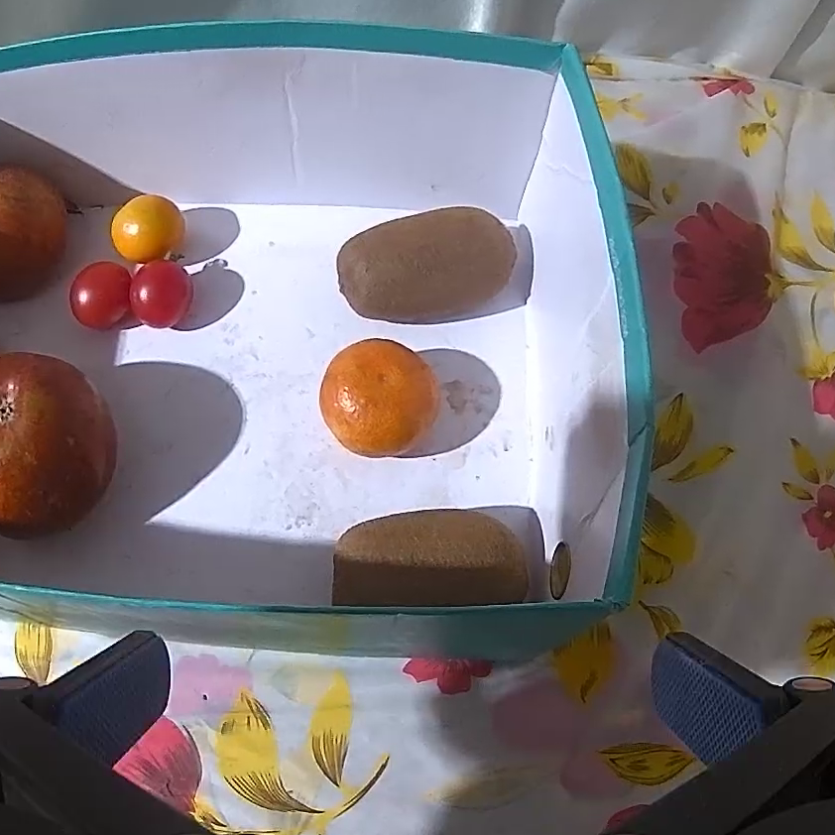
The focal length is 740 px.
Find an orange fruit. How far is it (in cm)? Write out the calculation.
Pixel: (378, 390)
Endpoints: (335, 355), (419, 438)
Size in the image = √((419 - 335)² + (438 - 355)²) = 118 px
Physical size ≈ 4.4 cm
Distance = focal length · physical size / size in the image = 740 · 4.4 / 118 = 27.6 cm
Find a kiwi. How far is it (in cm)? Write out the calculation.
Pixel: (433, 265)
Endpoints: (341, 289), (515, 245)
Size in the image = √((515 - 341)² + (289 - 245)²) = 179 px
Physical size ≈ 7.5 cm
Distance = focal length · physical size / size in the image = 740 · 7.5 / 179 = 31.0 cm
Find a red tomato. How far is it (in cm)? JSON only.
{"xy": [163, 292], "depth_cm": 29.3}
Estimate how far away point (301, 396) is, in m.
0.301
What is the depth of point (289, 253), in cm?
32.5
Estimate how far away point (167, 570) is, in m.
0.274
